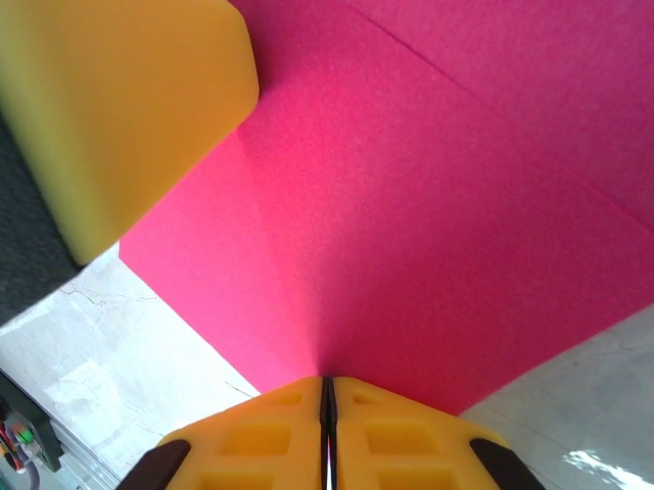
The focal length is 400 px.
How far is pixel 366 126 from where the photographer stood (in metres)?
0.062

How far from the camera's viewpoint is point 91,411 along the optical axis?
0.218 m

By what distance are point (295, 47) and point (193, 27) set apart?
0.017 m

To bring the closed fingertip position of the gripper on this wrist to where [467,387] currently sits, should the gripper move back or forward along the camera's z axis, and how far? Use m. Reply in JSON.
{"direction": "back", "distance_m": 0.021}

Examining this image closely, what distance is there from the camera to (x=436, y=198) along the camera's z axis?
0.199 feet

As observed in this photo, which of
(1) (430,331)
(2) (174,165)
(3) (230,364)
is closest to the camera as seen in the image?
(2) (174,165)

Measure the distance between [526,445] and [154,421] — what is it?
15.1 centimetres

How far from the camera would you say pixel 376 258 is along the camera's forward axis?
71 mm

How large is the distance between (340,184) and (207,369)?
8.3 cm

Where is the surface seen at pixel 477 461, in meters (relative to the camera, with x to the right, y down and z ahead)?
(0.022, 0.031, 0.057)

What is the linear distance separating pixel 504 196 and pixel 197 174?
0.062 meters

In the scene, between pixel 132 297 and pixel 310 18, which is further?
pixel 132 297

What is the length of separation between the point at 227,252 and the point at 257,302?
0.54 inches

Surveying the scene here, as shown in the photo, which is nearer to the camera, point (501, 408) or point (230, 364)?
point (501, 408)

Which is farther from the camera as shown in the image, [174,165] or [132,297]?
[132,297]

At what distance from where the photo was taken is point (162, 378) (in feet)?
0.476

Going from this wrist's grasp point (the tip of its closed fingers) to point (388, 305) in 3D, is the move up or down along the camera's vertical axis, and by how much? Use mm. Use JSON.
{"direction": "up", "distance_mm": 24}

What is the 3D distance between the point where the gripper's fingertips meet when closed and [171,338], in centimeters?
6.2

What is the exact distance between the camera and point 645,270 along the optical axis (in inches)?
1.96

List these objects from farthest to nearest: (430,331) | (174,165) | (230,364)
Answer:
(230,364), (430,331), (174,165)

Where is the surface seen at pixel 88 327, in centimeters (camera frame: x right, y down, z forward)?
(-9.7, 3.4, 16.6)

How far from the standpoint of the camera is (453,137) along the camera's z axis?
0.056 meters

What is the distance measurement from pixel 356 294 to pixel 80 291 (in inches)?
4.96

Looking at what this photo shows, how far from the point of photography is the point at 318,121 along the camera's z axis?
0.217ft

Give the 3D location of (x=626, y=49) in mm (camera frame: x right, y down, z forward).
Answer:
(32, -21, 42)

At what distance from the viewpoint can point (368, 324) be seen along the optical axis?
0.259 feet

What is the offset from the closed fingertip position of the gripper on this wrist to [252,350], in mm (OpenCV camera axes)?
(-20, -8, 12)
